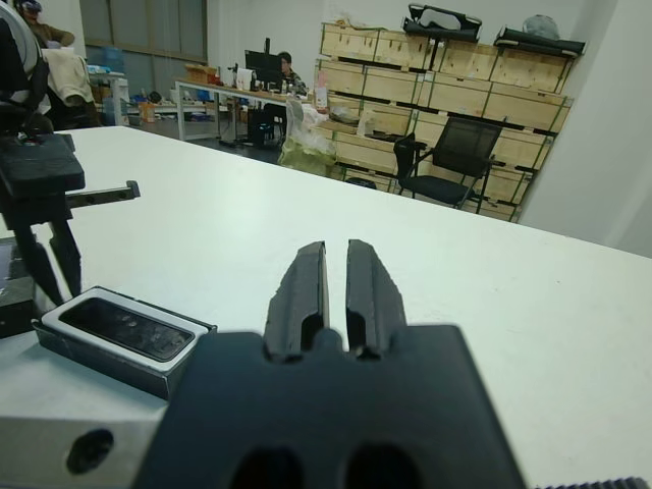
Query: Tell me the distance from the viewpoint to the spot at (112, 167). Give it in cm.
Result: Approximately 53 cm
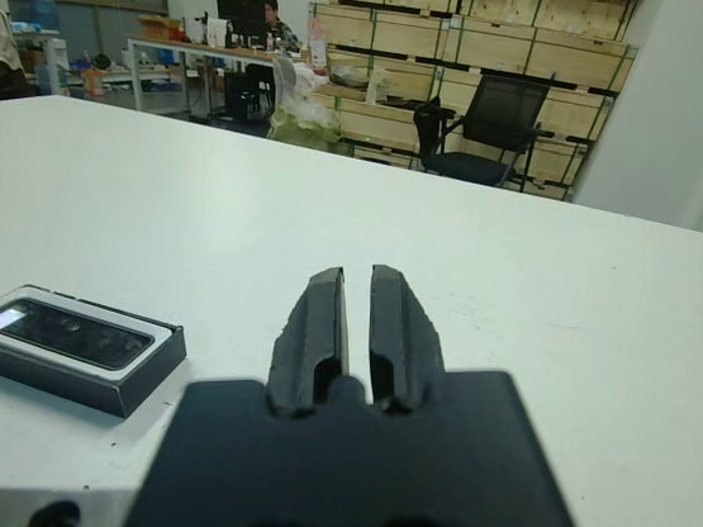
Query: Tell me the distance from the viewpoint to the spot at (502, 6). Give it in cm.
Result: Approximately 256 cm
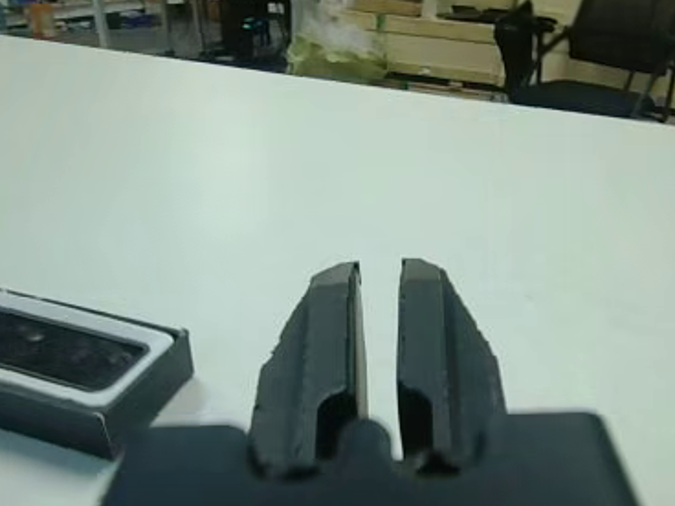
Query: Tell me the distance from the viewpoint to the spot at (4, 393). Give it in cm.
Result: Approximately 19 cm
